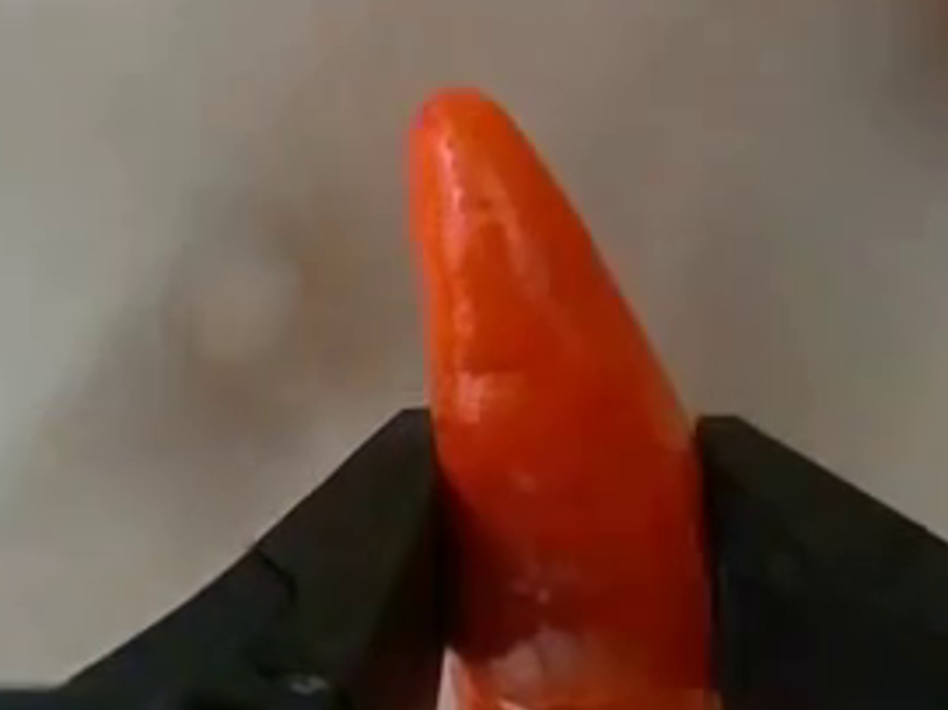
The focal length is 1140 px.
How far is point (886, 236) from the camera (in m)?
0.131
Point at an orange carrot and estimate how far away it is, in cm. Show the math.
Position in the image: (550, 466)
Edges: (449, 511), (698, 471)
Span in pixels = √((698 − 449)² + (511 − 471)²) = 252 px
Actual span ≈ 2.1 cm
Depth = focal length × actual span ÷ span in pixels = 1140 × 2.1 ÷ 252 = 9.5 cm
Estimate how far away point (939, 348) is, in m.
0.140
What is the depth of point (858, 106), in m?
0.123
